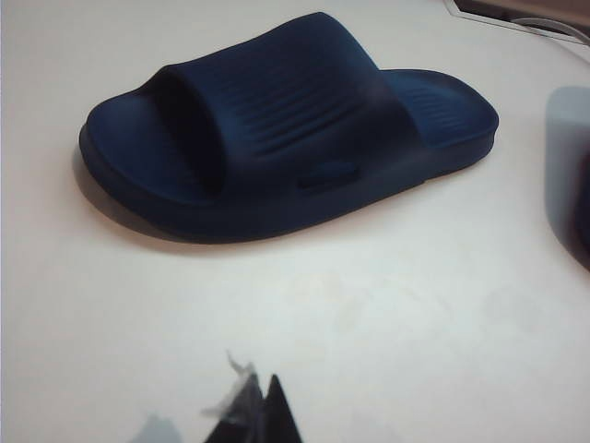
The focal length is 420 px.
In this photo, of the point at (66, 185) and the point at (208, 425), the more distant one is the point at (66, 185).
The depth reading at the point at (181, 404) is 16.2 cm.
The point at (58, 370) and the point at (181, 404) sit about 4.9 cm from each other.
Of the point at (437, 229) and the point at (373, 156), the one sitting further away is the point at (437, 229).
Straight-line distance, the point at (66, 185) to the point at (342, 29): 16.6 cm.
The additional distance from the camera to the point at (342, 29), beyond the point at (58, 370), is 6.0 cm.
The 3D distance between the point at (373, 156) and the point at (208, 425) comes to 14.6 cm.
